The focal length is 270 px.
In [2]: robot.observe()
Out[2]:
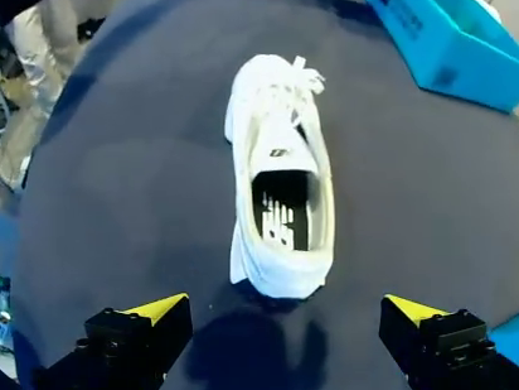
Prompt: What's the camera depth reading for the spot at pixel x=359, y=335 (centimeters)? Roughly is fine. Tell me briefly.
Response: About 23 centimetres.

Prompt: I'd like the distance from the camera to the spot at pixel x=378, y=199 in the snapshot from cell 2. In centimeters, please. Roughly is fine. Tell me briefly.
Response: About 29 centimetres.

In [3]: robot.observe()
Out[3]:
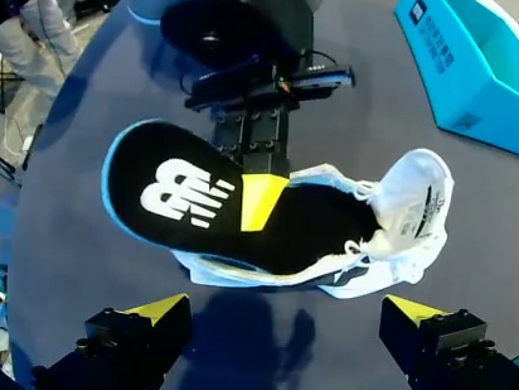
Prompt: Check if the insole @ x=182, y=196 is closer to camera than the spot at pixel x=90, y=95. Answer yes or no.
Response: Yes.

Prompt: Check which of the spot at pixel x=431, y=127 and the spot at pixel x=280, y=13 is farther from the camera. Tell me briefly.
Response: The spot at pixel x=431, y=127 is more distant.

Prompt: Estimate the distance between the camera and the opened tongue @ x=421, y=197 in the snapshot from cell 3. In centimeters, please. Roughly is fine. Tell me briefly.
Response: Maybe 15 centimetres.

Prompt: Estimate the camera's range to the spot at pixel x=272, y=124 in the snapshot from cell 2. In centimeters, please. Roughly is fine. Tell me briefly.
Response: I'd estimate 21 centimetres.

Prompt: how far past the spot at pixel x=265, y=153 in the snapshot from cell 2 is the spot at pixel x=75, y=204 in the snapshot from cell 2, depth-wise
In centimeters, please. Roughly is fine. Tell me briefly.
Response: I'd say 8 centimetres.

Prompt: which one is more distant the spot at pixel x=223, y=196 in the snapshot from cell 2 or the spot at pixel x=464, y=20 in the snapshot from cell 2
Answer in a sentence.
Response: I'd go with the spot at pixel x=464, y=20 in the snapshot from cell 2.

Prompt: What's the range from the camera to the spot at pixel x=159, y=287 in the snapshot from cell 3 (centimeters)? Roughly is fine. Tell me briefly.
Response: The depth is 26 centimetres.

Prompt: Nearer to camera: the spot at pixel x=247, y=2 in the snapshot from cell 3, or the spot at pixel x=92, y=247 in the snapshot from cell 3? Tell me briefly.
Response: the spot at pixel x=247, y=2 in the snapshot from cell 3

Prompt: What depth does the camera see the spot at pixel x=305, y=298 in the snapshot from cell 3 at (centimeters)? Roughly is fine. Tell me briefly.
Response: Approximately 26 centimetres.

